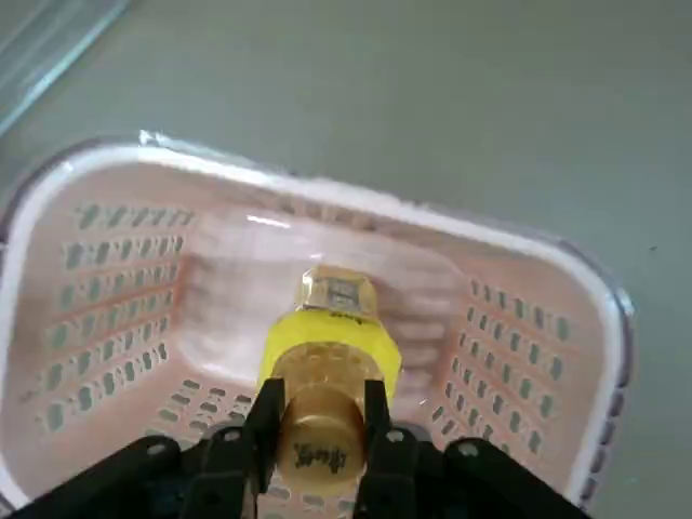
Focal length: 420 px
From this vantage point, how far off is the point at [391, 207]? The depth is 19.1cm.
Tell me the distance between the camera and the point at [325, 426]. The point at [325, 426] sits about 12.7cm away.
In this picture, how far from the camera is the point at [27, 369]? Roughly 20.0cm.
Length of the straight line joining the point at [391, 207] and the point at [313, 239]? I'd say 16.8cm.
What's the camera's distance to the point at [313, 239]? It's about 35.2cm away.
The point at [325, 426] is how far from the point at [27, 369]? 16.4cm or so.
I'm trying to tell which is farther from the camera, the point at [92, 229] or the point at [498, 346]. The farther one is the point at [498, 346].
What distance is the point at [414, 330] from the camera at? It's 36.6cm away.
